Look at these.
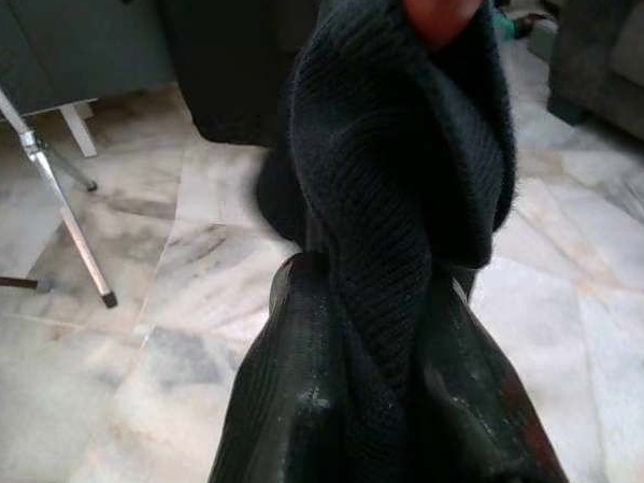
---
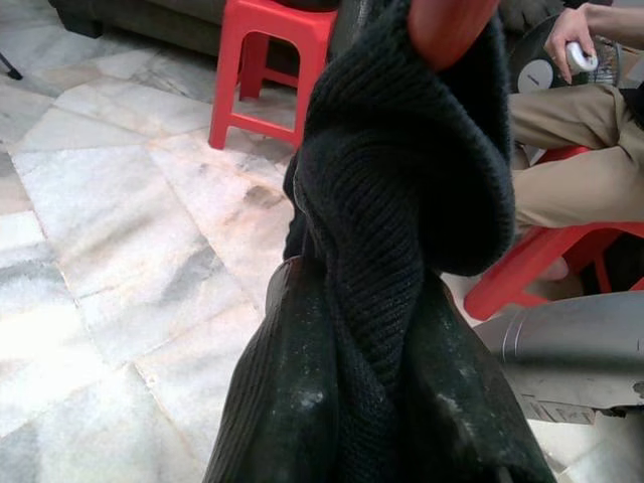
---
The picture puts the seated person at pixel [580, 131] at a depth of 892 mm.
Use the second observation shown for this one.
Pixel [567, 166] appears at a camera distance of 789 mm.
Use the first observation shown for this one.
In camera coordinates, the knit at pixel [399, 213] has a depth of 60 mm.
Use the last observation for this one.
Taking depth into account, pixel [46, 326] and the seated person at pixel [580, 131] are 1182 mm apart.
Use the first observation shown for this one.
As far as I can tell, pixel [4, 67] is 927 mm from the camera.
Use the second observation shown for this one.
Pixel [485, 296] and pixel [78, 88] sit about 1332 mm from each other.
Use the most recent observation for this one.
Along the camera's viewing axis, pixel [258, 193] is 1128 mm out.
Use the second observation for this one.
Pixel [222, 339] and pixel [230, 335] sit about 18 mm from each other.
